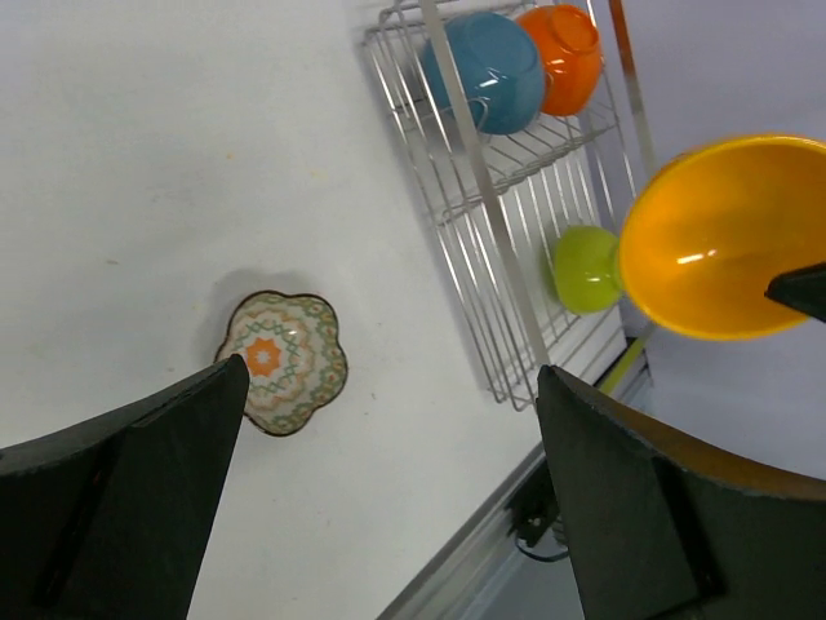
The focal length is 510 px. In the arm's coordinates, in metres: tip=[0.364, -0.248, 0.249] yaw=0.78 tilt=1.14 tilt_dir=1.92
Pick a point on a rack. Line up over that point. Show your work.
Rack: pixel (497, 207)
Spot straight below the gripper: (160, 364)
Error right in the image ≈ 0.203 m
Error up in the image ≈ 0.121 m
Image right, in the arm's axes = (cos(yaw), sin(yaw)) = (cos(0.78), sin(0.78)) = (0.711, 0.703)
Image up, in the arm's axes = (-sin(yaw), cos(yaw)) = (-0.703, 0.711)
Move = error right * image right + error up * image up = 0.203 * (0.711, 0.703) + 0.121 * (-0.703, 0.711) = (0.059, 0.229) m
Goal = tip + move = (0.364, -0.248) + (0.059, 0.229) = (0.423, -0.019) m
Distance to move = sqrt(0.059^2 + 0.229^2) = 0.236 m
Lined up to begin with (within 0.02 m)? 0.236 >= 0.02, so no
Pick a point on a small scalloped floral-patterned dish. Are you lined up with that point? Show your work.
Small scalloped floral-patterned dish: pixel (285, 335)
Spot straight below the gripper: (160, 364)
Error right in the image ≈ 0.084 m
Error up in the image ≈ 0.022 m
Image right, in the arm's axes = (cos(yaw), sin(yaw)) = (cos(0.78), sin(0.78)) = (0.711, 0.703)
Image up, in the arm's axes = (-sin(yaw), cos(yaw)) = (-0.703, 0.711)
Move = error right * image right + error up * image up = 0.084 * (0.711, 0.703) + 0.022 * (-0.703, 0.711) = (0.044, 0.075) m
Goal = tip + move = (0.364, -0.248) + (0.044, 0.075) = (0.408, -0.173) m
Distance to move = sqrt(0.044^2 + 0.075^2) = 0.087 m
Lined up (within 0.02 m)? 0.087 >= 0.02, so no
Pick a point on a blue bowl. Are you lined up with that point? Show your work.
Blue bowl: pixel (494, 52)
Spot straight below the gripper: (160, 364)
Error right in the image ≈ 0.207 m
Error up in the image ≈ 0.251 m
Image right, in the arm's axes = (cos(yaw), sin(yaw)) = (cos(0.78), sin(0.78)) = (0.711, 0.703)
Image up, in the arm's axes = (-sin(yaw), cos(yaw)) = (-0.703, 0.711)
Move = error right * image right + error up * image up = 0.207 * (0.711, 0.703) + 0.251 * (-0.703, 0.711) = (-0.029, 0.324) m
Goal = tip + move = (0.364, -0.248) + (-0.029, 0.324) = (0.335, 0.076) m
Distance to move = sqrt((-0.029)^2 + 0.324^2) = 0.325 m
Lined up (within 0.02 m)? 0.325 >= 0.02, so no
